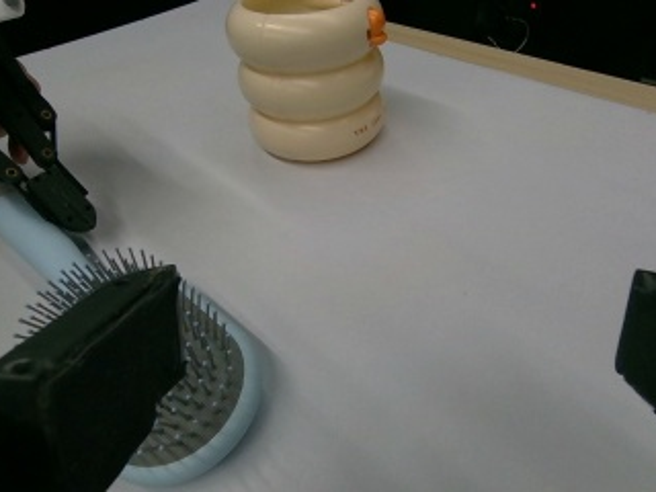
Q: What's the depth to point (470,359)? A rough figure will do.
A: Somewhere near 20 centimeters.
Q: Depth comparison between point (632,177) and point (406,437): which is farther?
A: Point (632,177) is farther.
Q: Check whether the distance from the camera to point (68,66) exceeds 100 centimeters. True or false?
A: False.
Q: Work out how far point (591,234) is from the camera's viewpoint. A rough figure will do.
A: 24 centimeters or so.
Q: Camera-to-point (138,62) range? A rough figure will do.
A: 51 centimeters from the camera.
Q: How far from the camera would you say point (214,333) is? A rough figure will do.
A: The depth is 20 centimeters.
